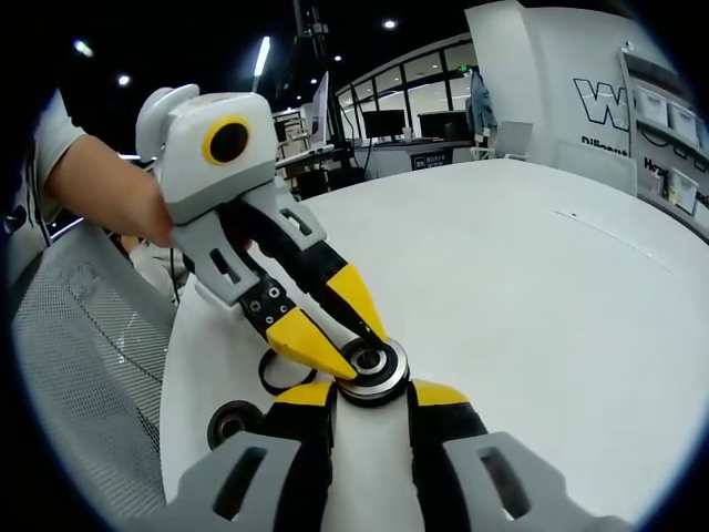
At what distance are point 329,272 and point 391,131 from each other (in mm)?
2729

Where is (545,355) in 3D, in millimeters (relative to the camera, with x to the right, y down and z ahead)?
(119, 55, 114)

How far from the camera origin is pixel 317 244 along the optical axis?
0.446 feet

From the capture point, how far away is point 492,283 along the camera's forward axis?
187mm

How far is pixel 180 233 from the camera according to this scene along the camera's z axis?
102 mm

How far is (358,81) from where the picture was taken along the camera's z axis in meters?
3.84

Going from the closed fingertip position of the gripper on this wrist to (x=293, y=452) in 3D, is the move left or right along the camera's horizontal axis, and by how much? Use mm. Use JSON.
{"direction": "left", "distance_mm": 26}

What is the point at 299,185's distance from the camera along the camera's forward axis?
133.12 inches

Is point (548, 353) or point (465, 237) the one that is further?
point (465, 237)

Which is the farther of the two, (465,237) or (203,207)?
(465,237)

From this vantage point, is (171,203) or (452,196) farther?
(452,196)

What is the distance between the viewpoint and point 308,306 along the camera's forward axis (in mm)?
204

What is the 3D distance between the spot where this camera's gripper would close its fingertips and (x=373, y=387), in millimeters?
14

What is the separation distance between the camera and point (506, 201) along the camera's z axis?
35.8cm

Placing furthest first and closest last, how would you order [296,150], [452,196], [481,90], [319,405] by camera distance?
[296,150] → [481,90] → [452,196] → [319,405]

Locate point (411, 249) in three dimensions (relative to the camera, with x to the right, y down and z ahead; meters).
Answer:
(0.052, -0.024, 0.259)

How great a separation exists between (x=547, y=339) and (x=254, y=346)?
0.734ft

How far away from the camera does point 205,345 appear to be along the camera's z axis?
6.89 inches

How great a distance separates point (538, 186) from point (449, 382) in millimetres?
554

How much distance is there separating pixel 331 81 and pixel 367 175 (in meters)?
2.08

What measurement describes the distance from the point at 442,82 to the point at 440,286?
13.237 feet

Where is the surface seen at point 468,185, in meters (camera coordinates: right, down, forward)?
(0.228, -0.192, 0.463)

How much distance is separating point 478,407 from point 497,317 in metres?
0.07

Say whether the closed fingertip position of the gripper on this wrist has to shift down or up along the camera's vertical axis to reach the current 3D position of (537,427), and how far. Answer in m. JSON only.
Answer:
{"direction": "down", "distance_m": 0.022}

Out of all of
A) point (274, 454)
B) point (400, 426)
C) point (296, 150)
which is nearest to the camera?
point (274, 454)

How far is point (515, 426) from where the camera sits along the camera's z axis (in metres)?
0.09

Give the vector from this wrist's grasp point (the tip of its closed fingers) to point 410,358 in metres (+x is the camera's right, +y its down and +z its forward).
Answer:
(0.025, -0.006, 0.016)
